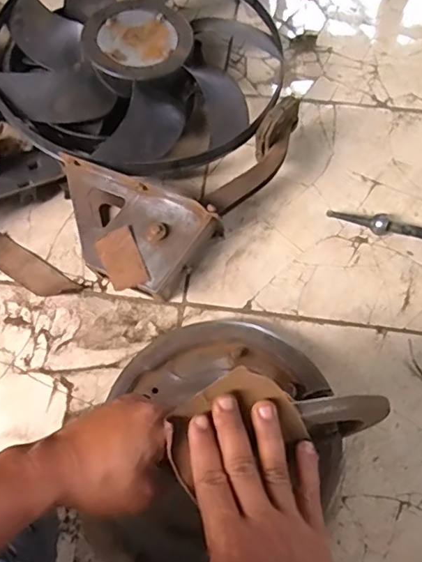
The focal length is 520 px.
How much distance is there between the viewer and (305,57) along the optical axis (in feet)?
3.011

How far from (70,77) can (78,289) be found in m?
0.315

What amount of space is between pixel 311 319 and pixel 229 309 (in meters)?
0.116

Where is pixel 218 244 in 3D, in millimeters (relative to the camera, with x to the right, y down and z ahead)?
(12, -55, 785)

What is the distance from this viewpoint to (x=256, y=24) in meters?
0.954

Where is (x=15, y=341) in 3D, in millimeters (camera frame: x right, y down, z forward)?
(-273, 84, 731)

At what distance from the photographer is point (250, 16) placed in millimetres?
955

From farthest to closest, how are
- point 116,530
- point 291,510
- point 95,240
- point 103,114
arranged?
point 103,114
point 95,240
point 116,530
point 291,510

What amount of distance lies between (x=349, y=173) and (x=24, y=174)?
50.1cm

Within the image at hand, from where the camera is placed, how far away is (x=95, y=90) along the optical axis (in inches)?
30.94

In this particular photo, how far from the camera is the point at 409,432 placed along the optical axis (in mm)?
678

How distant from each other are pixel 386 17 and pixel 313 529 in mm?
908

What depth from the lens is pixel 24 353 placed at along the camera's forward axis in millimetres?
724

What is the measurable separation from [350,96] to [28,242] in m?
0.577

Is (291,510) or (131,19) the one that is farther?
(131,19)

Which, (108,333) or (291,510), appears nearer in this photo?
(291,510)

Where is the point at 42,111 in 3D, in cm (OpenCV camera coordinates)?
(-25.3, -25.3, 78.9)

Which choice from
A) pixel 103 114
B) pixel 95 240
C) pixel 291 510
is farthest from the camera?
pixel 103 114

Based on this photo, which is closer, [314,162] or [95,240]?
[95,240]

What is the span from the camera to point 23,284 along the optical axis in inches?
30.11

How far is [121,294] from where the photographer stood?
75.8 centimetres

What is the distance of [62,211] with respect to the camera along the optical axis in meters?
0.804

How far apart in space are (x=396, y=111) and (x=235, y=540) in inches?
30.10
